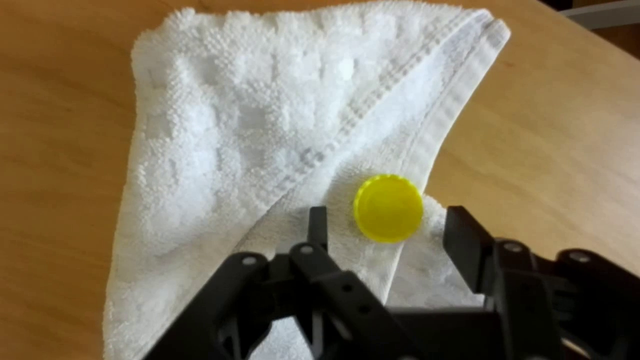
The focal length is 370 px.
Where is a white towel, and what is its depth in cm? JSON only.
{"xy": [200, 164], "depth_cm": 13.5}
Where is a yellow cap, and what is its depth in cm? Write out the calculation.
Pixel: (388, 209)
Edge pixels: (353, 208), (423, 208)
Size in pixels = 423 - 353 = 70 px
True size ≈ 3.1 cm
Depth = focal length * true size / size in pixels = 370 * 3.1 / 70 = 16.4 cm
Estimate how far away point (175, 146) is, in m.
0.128
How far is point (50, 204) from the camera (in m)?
0.171
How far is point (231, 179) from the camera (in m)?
0.142
